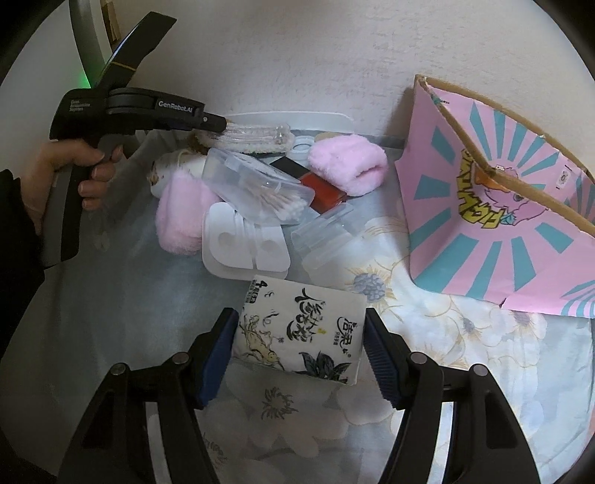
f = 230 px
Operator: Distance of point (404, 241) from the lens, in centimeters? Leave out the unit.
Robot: 17.3
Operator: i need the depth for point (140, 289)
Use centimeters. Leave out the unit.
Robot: 17.5
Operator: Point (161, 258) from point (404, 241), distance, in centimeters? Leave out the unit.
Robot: 21.8
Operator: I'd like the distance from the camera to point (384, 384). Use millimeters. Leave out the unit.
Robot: 73
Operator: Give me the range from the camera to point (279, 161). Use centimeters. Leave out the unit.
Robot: 23.6
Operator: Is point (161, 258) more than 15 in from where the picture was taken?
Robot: nope
